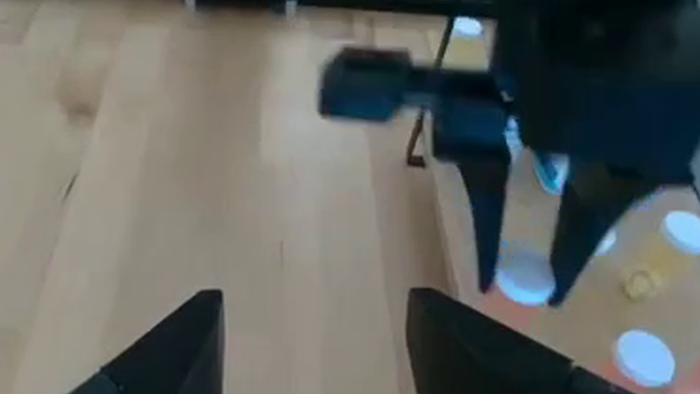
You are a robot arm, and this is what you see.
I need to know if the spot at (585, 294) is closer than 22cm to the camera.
no
